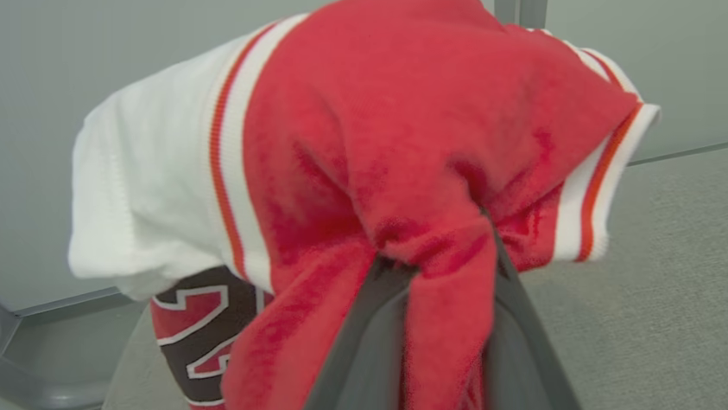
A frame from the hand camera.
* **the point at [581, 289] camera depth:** 12.6 in
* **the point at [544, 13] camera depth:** 22.6 in
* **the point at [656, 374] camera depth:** 10.4 in
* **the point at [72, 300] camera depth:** 35.7 in
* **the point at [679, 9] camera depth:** 22.4 in
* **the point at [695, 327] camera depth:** 10.9 in
